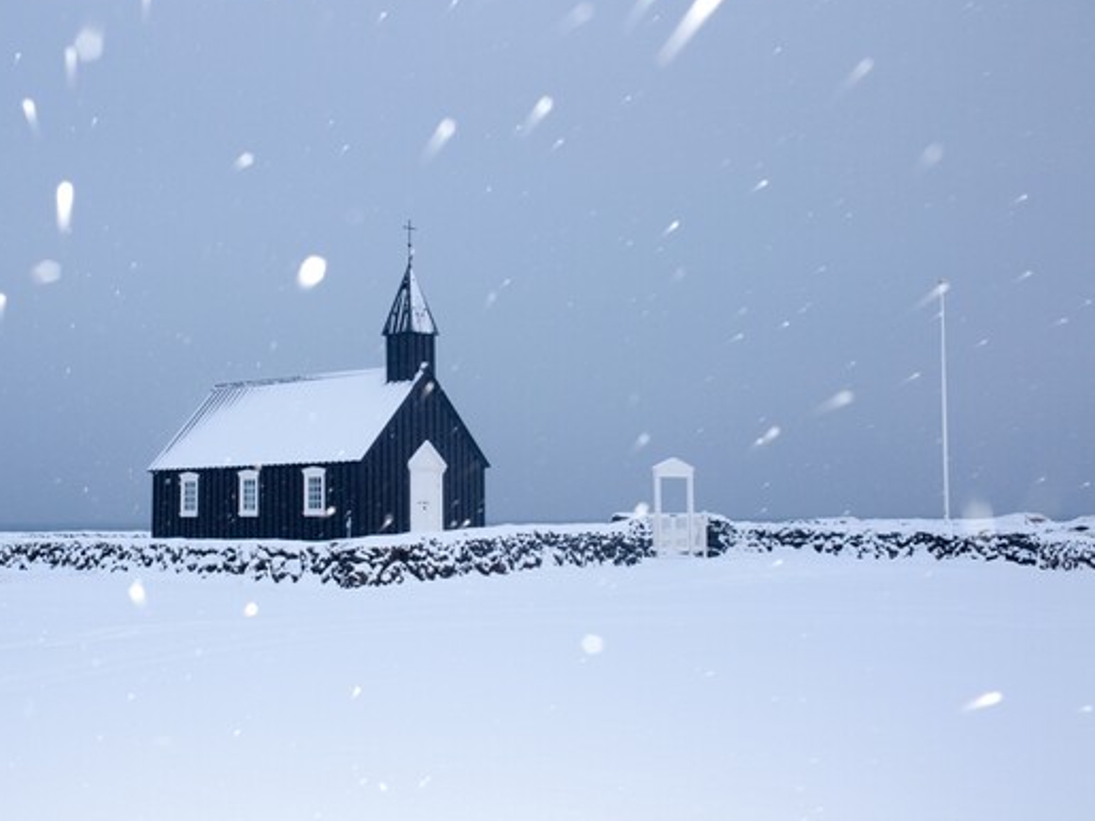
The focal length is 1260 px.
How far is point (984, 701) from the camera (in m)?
12.289
